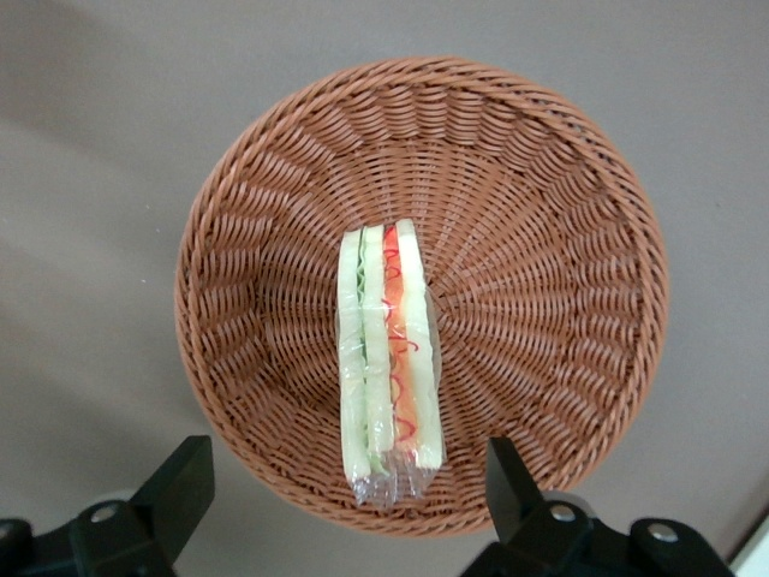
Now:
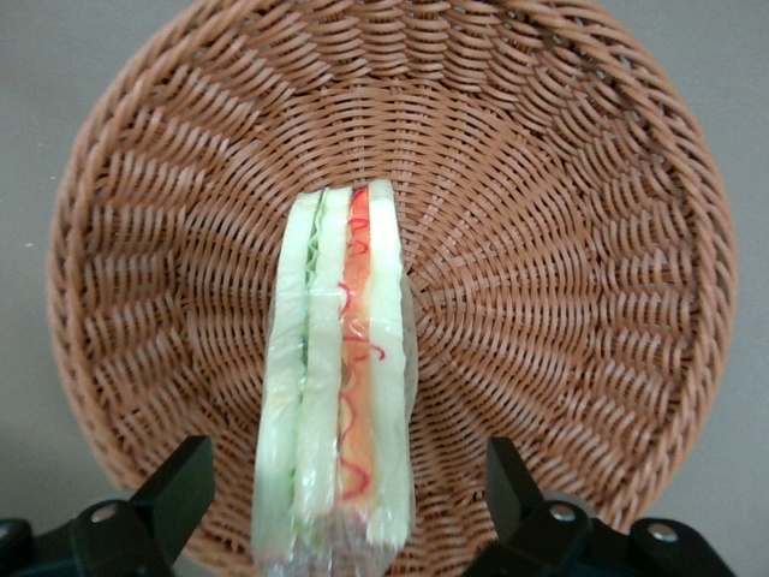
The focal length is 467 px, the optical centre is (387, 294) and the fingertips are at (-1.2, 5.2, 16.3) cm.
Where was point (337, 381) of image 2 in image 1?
[388, 367]
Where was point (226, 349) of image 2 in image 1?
[296, 348]
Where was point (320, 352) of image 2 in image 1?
[374, 349]
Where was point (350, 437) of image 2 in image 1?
[400, 403]
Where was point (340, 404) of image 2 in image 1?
[391, 382]
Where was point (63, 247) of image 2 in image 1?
[184, 284]
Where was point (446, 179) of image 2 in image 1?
[452, 213]
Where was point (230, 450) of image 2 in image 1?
[304, 423]
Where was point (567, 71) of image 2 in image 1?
[535, 133]
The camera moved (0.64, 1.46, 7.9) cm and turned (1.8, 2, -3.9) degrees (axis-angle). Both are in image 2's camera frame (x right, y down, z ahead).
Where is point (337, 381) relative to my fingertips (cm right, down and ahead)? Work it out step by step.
Same point in image 1: (388, 367)
Lens distortion: small
Without the rotation = (388, 367) rotated by (-1.8, -2, 3.9) degrees = (366, 381)
Shift in x = 366 − 337 = 29 px
Pixels from centre = 366 − 387 = -21 px
Depth = (focal length × move right − pixels from centre × move ahead) ÷ shift = (467 × 0.64 − (-21) × 7.9) ÷ 29 = (298.88 − (-165.9)) ÷ 29 = 464.78 ÷ 29 = 16.0 cm
Right of the camera = (x − centre x) × depth ÷ focal length = (337 − 387) × 16.0 ÷ 467 = -1.7 cm
Down from the camera = (y − centre y) × depth ÷ focal length = (381 − 294) × 16.0 ÷ 467 = 3.0 cm
Offset = (right, down, depth) − fingertips = (-1.7, 3.0, 16.0) − (-1.2, 5.2, 16.3) = (-0.5, -2.2, -0.3) cm
Between the fingers? no
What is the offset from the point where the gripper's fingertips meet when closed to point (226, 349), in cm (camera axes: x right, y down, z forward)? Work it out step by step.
Same point in image 1: (296, 348)
Lens distortion: small
Without the rotation = (296, 348) rotated by (-1.8, -2, 3.9) degrees = (275, 356)
Shift in x = 275 − 226 = 49 px
Pixels from centre = 275 − 387 = -112 px
Depth = (focal length × move right − pixels from centre × move ahead) ÷ shift = (467 × 0.64 − (-112) × 7.9) ÷ 49 = (298.88 − (-884.8)) ÷ 49 = 1183.68 ÷ 49 = 24.2 cm
Right of the camera = (x − centre x) × depth ÷ focal length = (226 − 387) × 24.2 ÷ 467 = -8.3 cm
Down from the camera = (y − centre y) × depth ÷ focal length = (349 − 294) × 24.2 ÷ 467 = 2.9 cm
Offset = (right, down, depth) − fingertips = (-8.3, 2.9, 24.2) − (-1.2, 5.2, 16.3) = (-7.1, -2.3, 7.9) cm
Between the fingers? no
